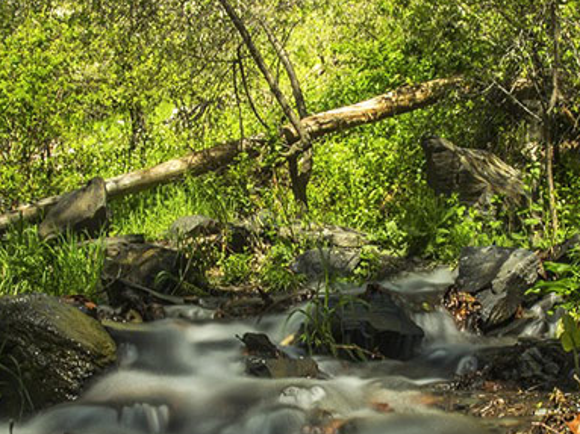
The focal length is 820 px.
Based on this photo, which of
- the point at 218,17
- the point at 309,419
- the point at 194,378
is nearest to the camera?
the point at 309,419

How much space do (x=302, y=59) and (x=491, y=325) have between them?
9969 mm

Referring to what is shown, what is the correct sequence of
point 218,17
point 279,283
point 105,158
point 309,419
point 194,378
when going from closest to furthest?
point 309,419 → point 194,378 → point 279,283 → point 218,17 → point 105,158

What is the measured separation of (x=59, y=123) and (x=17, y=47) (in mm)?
1016

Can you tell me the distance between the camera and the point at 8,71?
10.2 metres

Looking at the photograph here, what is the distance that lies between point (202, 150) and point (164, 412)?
6262mm

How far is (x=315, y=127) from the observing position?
1066 cm

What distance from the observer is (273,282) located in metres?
7.99

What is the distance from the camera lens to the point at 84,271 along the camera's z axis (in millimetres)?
7352

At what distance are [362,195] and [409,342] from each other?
503 centimetres

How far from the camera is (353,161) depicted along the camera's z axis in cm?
1152

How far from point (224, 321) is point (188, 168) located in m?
3.93

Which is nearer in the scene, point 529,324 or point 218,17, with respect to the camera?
point 529,324

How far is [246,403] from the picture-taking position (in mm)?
4616

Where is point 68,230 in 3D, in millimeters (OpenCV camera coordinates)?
(-2152, 141, 8193)

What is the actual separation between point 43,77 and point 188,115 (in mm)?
2227

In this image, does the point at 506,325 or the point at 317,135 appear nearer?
the point at 506,325

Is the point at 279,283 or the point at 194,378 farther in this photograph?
the point at 279,283

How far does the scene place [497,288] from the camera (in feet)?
22.2

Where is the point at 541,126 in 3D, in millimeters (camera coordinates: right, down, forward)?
(3003, -1085, 9654)

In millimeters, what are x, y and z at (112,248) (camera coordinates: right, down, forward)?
(-1784, 329, 8438)

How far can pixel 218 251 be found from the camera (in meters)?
8.72

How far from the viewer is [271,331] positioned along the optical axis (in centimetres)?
658
